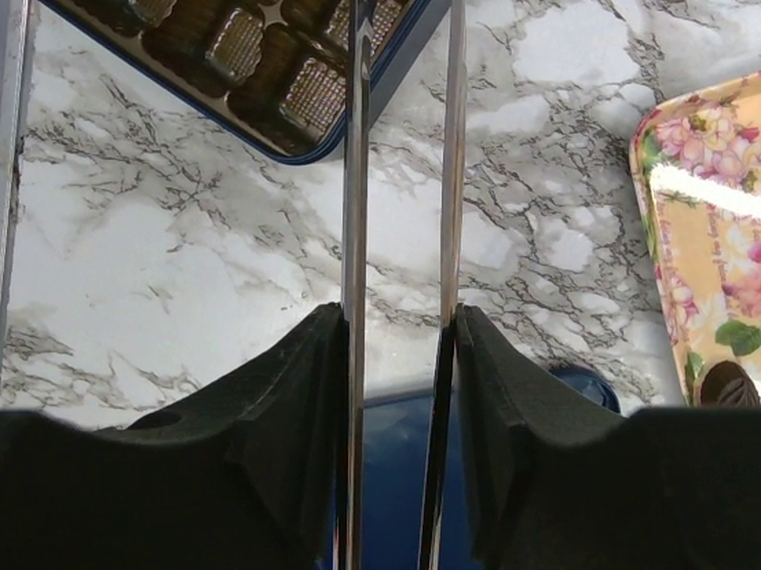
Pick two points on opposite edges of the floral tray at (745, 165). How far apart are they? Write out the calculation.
Real span ≈ 14.7 cm
Opposite edges: (745, 77), (745, 373)
Span in the image = 373 − 77 = 296 px
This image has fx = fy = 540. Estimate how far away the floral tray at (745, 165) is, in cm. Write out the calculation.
Distance from the camera = focal length × real span ÷ span in the image = 540 × 14.7 ÷ 296 = 26.8 cm
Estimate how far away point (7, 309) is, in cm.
30.4
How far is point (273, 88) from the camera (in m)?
0.254
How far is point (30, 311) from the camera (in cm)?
30.3
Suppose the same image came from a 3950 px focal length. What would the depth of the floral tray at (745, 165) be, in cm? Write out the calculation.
Distance from the camera = focal length × real span ÷ span in the image = 3950 × 14.7 ÷ 296 = 196.2 cm
